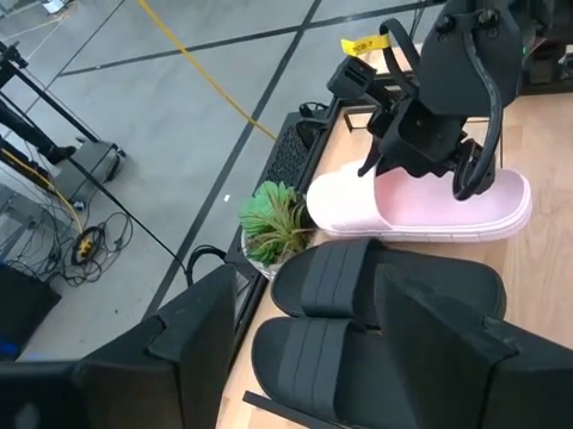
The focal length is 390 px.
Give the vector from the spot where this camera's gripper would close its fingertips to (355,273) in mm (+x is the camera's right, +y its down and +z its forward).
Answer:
(62, 40, 284)

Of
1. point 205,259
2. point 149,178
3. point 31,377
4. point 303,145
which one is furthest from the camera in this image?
point 149,178

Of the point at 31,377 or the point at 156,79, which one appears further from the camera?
the point at 156,79

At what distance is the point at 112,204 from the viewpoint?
103.34 inches

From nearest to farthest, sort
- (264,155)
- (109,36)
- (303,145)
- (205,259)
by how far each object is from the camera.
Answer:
1. (303,145)
2. (205,259)
3. (264,155)
4. (109,36)

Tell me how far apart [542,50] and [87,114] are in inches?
151.74

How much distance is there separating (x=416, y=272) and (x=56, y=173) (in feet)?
10.784

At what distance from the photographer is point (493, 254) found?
0.552 meters

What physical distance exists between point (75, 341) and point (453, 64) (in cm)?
234.6

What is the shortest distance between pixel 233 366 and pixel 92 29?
547.6 cm

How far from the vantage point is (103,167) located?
2.796 metres

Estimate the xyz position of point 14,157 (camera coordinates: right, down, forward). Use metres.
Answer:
(-1.703, -0.355, 2.346)

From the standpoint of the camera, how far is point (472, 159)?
0.358 m

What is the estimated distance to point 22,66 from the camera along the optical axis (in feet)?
7.406

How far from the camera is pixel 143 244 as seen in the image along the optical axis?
2267 millimetres

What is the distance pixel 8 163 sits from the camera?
2.329 metres

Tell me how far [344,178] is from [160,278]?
1797mm

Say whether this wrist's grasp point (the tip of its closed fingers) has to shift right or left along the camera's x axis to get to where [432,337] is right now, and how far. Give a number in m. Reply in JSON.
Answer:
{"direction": "right", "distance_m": 0.022}

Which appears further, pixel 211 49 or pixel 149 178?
pixel 211 49

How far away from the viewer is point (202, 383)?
73mm

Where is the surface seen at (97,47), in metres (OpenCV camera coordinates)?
(-2.258, -1.999, 4.513)

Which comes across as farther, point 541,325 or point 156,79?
point 156,79

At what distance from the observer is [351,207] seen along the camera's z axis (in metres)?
0.442

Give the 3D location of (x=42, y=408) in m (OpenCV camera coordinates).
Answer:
(-0.023, 0.018, 0.035)

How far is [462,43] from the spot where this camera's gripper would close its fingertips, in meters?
0.212

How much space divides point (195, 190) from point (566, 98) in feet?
6.470

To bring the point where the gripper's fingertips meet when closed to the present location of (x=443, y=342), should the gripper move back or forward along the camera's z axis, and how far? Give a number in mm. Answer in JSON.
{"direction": "back", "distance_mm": 36}
